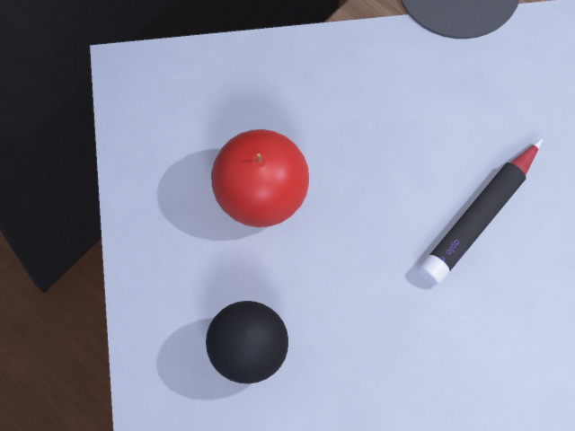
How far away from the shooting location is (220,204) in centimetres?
88.8

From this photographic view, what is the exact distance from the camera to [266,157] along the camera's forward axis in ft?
2.85

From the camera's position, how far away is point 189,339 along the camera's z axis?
890 mm

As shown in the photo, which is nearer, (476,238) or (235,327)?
(235,327)

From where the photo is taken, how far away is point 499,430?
86.7 centimetres

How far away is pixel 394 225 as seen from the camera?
0.92 meters

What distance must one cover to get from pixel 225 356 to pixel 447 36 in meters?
0.32

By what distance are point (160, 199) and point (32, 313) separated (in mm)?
915

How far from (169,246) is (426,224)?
188 millimetres

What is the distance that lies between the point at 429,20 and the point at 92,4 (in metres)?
0.49

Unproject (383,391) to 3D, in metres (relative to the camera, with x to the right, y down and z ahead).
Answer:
(0.067, 0.123, 0.877)

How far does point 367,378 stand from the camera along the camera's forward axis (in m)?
0.88

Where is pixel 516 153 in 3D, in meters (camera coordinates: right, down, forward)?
(0.171, -0.047, 0.939)

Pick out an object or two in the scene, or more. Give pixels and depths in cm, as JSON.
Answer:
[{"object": "ball", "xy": [247, 342], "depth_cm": 83.1}]

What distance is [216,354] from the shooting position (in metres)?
0.84

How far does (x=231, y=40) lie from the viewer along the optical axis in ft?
3.19

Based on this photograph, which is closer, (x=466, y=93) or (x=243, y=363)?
(x=243, y=363)

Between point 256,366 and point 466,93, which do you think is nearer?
point 256,366
